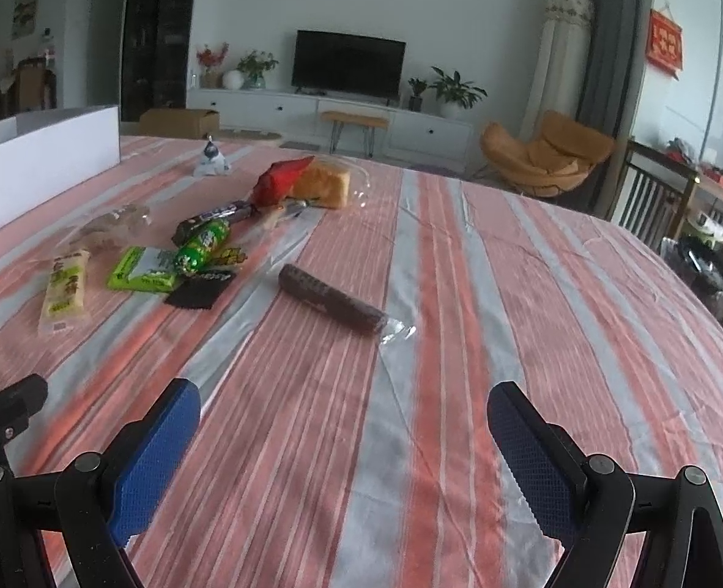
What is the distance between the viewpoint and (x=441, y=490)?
0.568ft

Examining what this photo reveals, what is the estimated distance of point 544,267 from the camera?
0.413 m

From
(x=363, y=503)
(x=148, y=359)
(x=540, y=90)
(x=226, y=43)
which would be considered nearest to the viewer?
(x=363, y=503)

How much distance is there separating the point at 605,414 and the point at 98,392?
34.4 centimetres

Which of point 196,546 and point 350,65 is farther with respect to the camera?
point 350,65

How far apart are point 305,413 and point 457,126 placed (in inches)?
113.20

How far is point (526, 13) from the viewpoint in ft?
7.024

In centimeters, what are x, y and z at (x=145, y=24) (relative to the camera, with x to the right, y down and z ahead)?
(-201.9, -254.3, 240.6)

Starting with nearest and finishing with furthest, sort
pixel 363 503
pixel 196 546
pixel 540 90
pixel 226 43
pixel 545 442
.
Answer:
pixel 545 442 < pixel 196 546 < pixel 363 503 < pixel 540 90 < pixel 226 43

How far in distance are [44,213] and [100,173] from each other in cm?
15.3

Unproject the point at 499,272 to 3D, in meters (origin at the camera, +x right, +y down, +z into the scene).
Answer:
(0.148, -0.022, 0.380)

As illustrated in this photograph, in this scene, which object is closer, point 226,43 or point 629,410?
point 629,410

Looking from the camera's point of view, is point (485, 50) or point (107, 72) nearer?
point (485, 50)

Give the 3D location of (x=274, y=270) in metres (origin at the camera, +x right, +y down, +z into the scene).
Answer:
(-0.074, -0.020, 0.316)

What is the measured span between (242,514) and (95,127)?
55.6 cm

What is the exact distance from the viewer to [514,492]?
0.174 m

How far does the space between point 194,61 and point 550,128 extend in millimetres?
3011

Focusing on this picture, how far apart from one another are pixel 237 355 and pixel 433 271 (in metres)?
0.208

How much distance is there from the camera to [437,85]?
2583 mm

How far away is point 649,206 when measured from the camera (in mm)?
1751

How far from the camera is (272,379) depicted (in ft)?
0.717

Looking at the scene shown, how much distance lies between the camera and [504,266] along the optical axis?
0.394m

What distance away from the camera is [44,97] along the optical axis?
253.0 cm
